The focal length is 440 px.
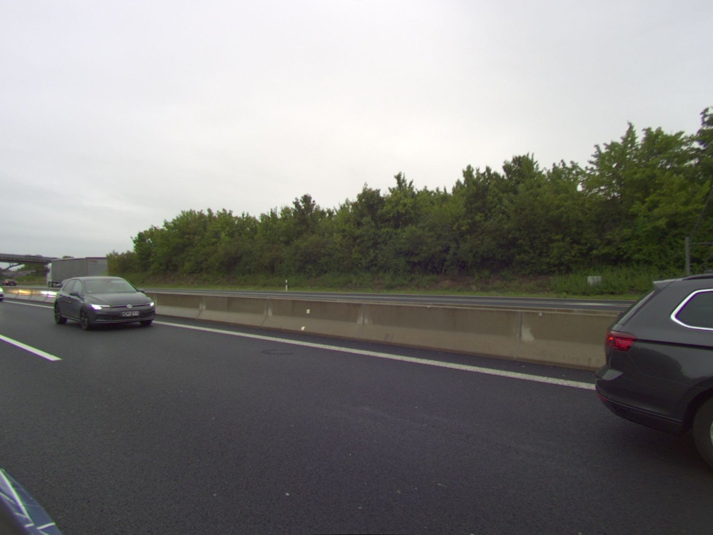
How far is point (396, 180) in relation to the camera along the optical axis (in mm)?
44299

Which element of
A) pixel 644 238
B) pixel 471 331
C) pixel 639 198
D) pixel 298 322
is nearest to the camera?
pixel 471 331

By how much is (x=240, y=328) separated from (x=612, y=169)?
100 ft

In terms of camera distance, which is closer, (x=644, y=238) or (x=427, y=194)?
(x=644, y=238)

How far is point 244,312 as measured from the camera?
12.9 metres

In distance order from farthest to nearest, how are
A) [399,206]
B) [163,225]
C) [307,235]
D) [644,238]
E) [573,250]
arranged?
[163,225] > [307,235] > [399,206] > [573,250] > [644,238]

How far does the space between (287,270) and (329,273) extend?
6.36 meters

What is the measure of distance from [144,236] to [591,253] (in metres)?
71.0

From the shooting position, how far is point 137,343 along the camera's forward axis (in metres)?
9.96

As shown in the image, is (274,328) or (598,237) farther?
(598,237)

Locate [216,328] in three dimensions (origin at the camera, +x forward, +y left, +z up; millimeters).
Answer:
(12470, 3912, -1667)

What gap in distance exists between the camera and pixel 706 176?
28.5 m

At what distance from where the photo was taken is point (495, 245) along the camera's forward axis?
115ft

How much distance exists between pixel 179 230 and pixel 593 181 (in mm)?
56025

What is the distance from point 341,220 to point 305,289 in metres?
8.80

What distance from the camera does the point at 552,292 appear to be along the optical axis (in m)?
30.4

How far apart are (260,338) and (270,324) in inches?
52.3

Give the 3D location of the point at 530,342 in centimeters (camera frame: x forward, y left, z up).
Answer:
(721, -283, -119)

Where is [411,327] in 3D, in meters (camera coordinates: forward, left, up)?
(8.84, -1.09, -1.17)

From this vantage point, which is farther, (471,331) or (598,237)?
(598,237)

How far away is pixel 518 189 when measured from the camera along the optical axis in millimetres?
38292

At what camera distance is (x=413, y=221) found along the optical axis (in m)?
45.6

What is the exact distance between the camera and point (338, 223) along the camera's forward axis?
4784 cm
